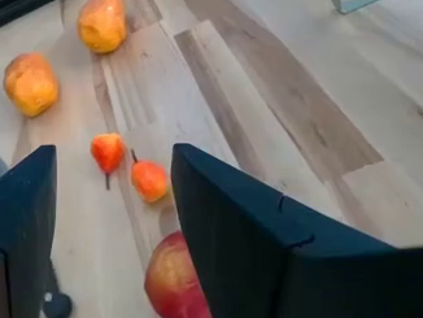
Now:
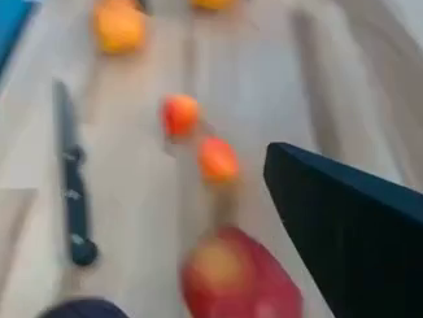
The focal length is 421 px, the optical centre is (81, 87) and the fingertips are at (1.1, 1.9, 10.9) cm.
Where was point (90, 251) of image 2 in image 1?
[64, 305]
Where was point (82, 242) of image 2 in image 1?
[53, 297]
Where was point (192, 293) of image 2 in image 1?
[162, 304]
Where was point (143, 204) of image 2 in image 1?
[99, 242]
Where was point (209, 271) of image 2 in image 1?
[168, 274]
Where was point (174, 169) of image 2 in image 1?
[118, 201]
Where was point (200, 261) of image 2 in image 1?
[157, 269]
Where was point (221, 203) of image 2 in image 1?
[164, 216]
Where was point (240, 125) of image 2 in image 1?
[161, 144]
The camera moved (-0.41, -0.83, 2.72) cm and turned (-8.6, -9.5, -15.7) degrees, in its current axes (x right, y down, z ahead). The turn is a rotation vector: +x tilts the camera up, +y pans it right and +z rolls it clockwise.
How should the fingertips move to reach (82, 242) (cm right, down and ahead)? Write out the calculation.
In image 1: (53, 297)
Lens distortion: small
Without the rotation = (53, 297) rotated by (8.6, 9.5, 15.7) degrees = (78, 218)
Disparity in y = 218 - 242 = -24 px
Pixels from centre = 218 - 87 = 131 px
Depth = (focal length * move down - pixels from centre * move ahead) / disparity = (421 * (-0.83) - 131 * 2.72) / (-24) = (-349.43 - 356.32) / (-24) = -705.75 / (-24) = 29.4 cm
Right of the camera = (x - centre x) * depth / focal length = (82 - 81) * 29.4 / 421 = 0.1 cm
Down from the camera = (y - centre y) * depth / focal length = (242 - 87) * 29.4 / 421 = 10.8 cm
From the fingertips = (right, down, depth) - fingertips = (0.1, 10.8, 29.4) - (1.1, 1.9, 10.9) = (-1.0, 8.9, 18.5) cm
Between the fingers? no
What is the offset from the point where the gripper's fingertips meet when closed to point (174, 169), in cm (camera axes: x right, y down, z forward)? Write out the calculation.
In image 1: (118, 201)
Lens distortion: small
Without the rotation = (118, 201) rotated by (8.6, 9.5, 15.7) degrees = (163, 153)
Disparity in y = 153 - 169 = -16 px
Pixels from centre = 153 - 87 = 66 px
Depth = (focal length * move down - pixels from centre * move ahead) / disparity = (421 * (-0.83) - 66 * 2.72) / (-16) = (-349.43 - 179.52) / (-16) = -528.95 / (-16) = 33.1 cm
Right of the camera = (x - centre x) * depth / focal length = (174 - 81) * 33.1 / 421 = 7.3 cm
Down from the camera = (y - centre y) * depth / focal length = (169 - 87) * 33.1 / 421 = 6.4 cm
From the fingertips = (right, down, depth) - fingertips = (7.3, 6.4, 33.1) - (1.1, 1.9, 10.9) = (6.2, 4.5, 22.2) cm
Between the fingers? no
